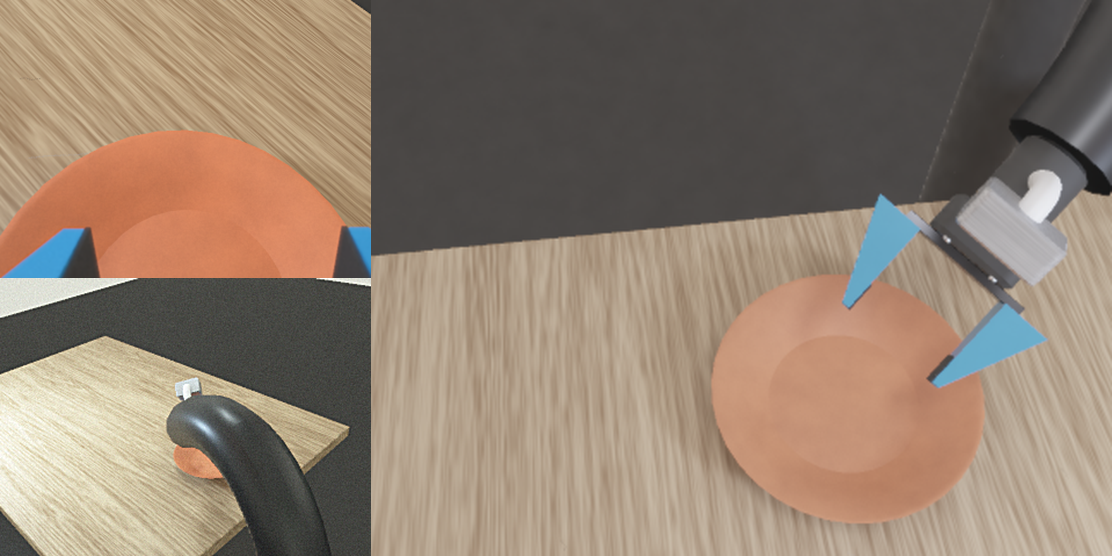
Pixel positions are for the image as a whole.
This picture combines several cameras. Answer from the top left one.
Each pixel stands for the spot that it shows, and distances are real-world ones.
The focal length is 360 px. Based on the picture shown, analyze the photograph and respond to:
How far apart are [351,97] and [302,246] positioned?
0.144 metres

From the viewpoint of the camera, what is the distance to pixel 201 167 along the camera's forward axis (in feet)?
0.679

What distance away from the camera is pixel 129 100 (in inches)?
9.43

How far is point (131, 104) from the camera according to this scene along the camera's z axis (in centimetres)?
23.8

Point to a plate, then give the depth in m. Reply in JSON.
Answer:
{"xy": [187, 230], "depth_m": 0.198}

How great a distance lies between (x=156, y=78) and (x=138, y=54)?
0.025 metres

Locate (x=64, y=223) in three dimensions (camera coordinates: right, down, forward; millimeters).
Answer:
(-57, 40, 178)

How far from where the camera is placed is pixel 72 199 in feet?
0.594

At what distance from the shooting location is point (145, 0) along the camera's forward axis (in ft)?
0.963

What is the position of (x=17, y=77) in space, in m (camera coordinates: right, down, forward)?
(-0.104, -0.039, 0.232)

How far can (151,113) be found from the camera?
0.237m

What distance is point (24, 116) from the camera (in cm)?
21.9

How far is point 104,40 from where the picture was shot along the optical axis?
262 millimetres
